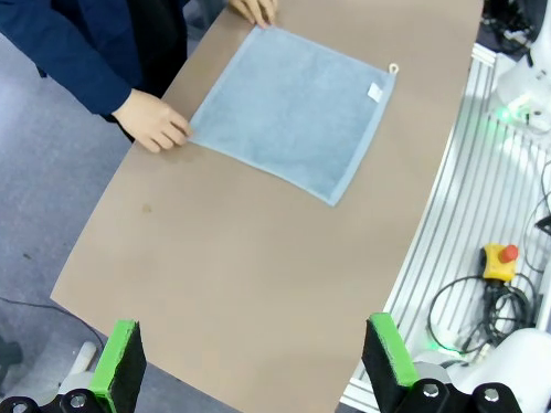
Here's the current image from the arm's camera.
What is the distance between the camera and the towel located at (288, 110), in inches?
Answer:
32.3 inches
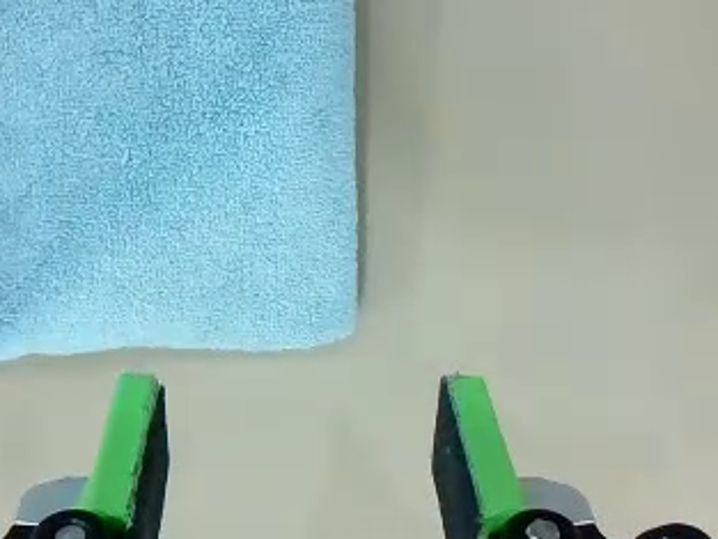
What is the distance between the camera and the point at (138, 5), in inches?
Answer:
10.0 inches
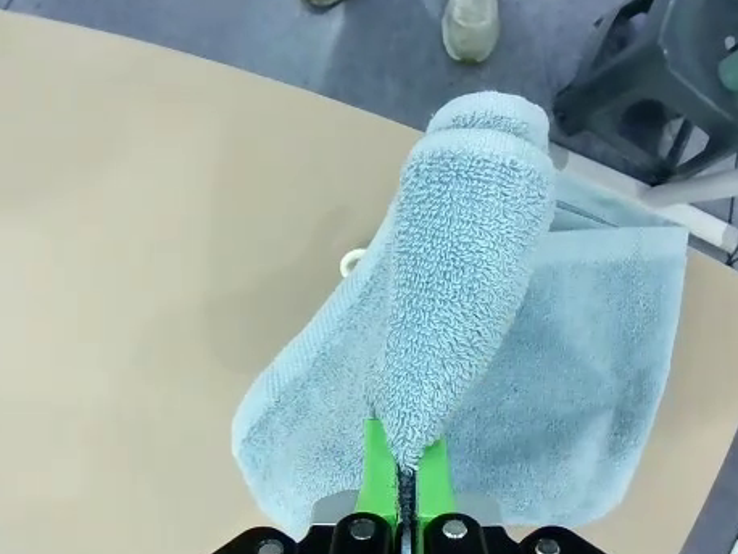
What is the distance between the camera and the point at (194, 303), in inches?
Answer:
13.8 inches
